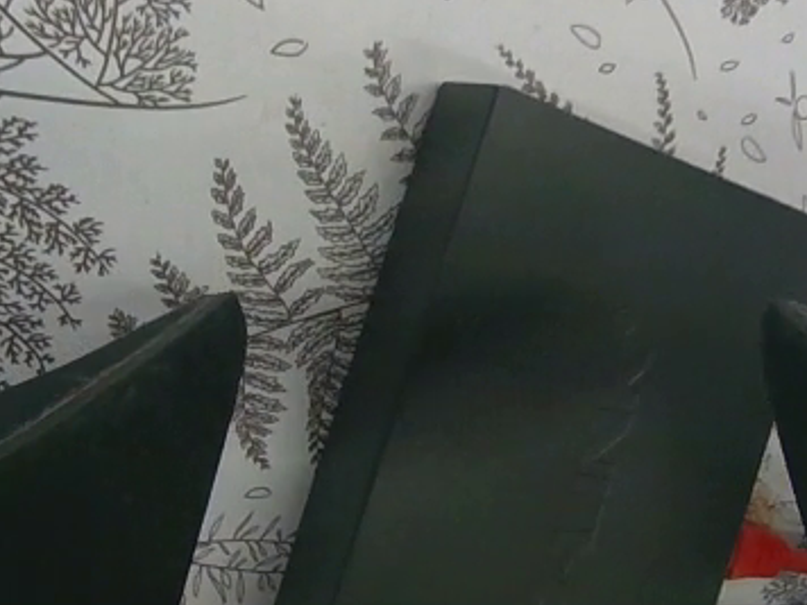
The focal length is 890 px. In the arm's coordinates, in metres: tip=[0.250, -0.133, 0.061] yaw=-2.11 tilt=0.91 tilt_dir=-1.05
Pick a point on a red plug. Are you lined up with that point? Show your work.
Red plug: pixel (760, 556)
Going straight down, the gripper lands at: (453, 301)
Error right in the picture ≈ 0.095 m
Error up in the picture ≈ -0.081 m
Picture right, in the arm's axes = (cos(yaw), sin(yaw)) = (cos(-2.11), sin(-2.11)) = (-0.513, -0.858)
Picture up, in the arm's axes = (-sin(yaw), cos(yaw)) = (0.858, -0.513)
Move = error right × picture right + error up × picture up = 0.095 × (-0.513, -0.858) + (-0.081) × (0.858, -0.513) = (-0.118, -0.040) m
New position = tip + move = (0.250, -0.133) + (-0.118, -0.040) = (0.132, -0.173) m
Length of the move = √((-0.118)² + (-0.040)²) = 0.125 m
Lined up (within 0.02 m)? 0.125 ≥ 0.02, so no
